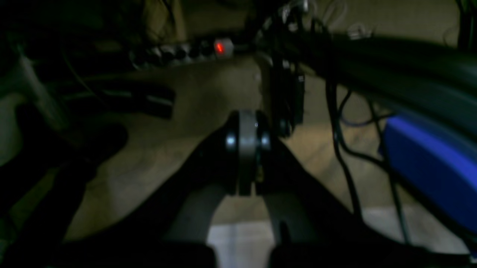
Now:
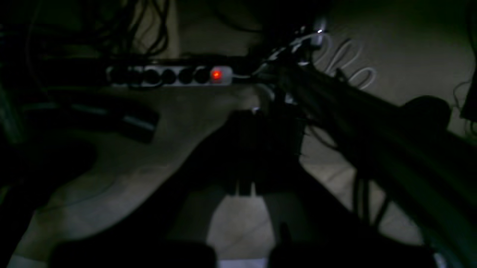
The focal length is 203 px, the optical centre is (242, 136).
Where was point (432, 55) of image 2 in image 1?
[416, 5]
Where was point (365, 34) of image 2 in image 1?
out of view
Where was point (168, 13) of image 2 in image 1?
[173, 1]
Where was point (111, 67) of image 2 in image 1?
[131, 51]
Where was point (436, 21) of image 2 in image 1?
out of view
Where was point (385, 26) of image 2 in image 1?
out of view
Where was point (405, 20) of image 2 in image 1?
out of view
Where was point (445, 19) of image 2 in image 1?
out of view
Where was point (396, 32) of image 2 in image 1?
out of view
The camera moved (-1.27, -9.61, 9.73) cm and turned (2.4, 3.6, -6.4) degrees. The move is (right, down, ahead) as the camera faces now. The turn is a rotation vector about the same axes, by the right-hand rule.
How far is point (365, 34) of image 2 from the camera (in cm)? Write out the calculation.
In image 1: out of view, so can't triangulate
Estimated depth: about 63.0 cm
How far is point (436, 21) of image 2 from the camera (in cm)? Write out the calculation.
In image 1: out of view, so can't triangulate
Estimated depth: about 62.1 cm
